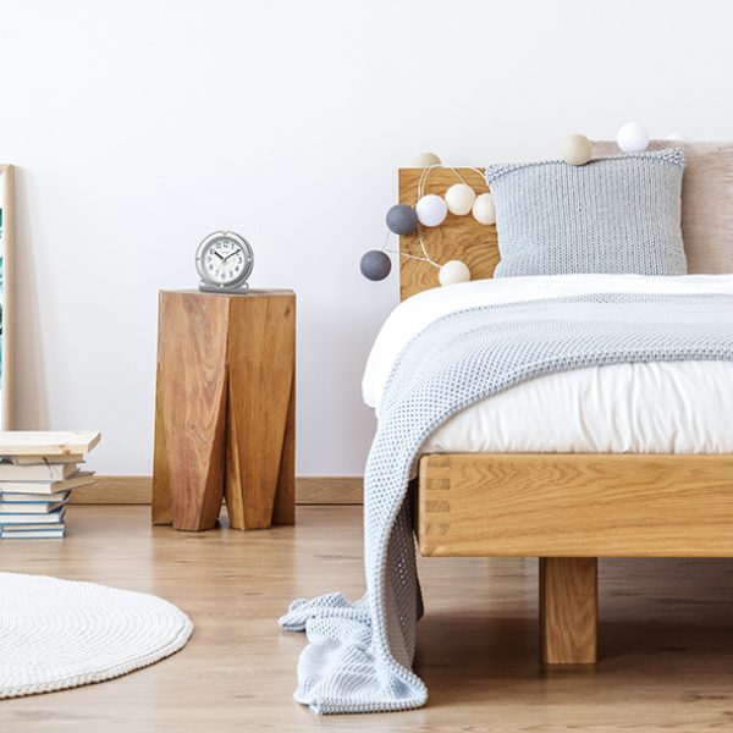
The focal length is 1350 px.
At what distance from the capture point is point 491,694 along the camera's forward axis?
1986 mm

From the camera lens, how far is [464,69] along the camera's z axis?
12.2 feet

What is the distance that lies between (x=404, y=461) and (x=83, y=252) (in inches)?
81.7

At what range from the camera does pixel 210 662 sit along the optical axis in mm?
2158

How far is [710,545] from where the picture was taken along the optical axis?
187cm

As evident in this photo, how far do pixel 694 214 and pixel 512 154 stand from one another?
0.57 metres

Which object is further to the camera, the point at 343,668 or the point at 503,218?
the point at 503,218

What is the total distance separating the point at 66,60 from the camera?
3.70m

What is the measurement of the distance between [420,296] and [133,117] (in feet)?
3.56

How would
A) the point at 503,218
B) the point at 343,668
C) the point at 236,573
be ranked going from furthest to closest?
1. the point at 503,218
2. the point at 236,573
3. the point at 343,668

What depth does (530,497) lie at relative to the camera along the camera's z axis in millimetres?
1868

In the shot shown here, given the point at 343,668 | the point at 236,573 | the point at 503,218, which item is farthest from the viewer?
the point at 503,218

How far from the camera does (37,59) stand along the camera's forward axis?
3.70m

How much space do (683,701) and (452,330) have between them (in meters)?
0.66

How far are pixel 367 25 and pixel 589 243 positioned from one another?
0.95m

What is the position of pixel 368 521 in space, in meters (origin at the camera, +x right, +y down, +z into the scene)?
(0.00, 0.22, 1.95)

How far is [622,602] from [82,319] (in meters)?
1.81

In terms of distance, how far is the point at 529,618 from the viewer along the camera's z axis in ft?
8.09

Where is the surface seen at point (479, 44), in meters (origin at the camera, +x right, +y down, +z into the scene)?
(0.31, -0.89, 3.72)

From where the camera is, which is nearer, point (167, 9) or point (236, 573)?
point (236, 573)

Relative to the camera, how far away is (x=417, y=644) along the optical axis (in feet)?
7.42

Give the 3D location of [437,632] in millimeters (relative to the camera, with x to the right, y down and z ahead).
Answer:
(124, 463, 2354)

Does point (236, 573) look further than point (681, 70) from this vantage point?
No
